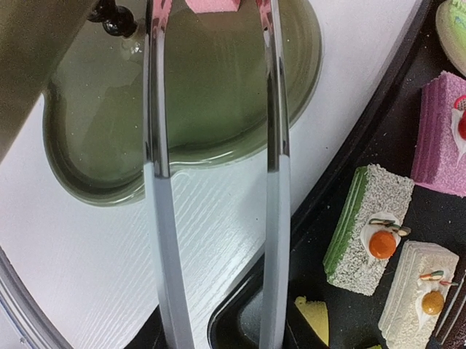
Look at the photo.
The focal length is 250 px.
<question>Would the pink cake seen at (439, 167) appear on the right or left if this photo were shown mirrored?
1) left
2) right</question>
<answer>1</answer>
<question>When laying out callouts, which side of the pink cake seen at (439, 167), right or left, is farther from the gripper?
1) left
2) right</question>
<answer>2</answer>
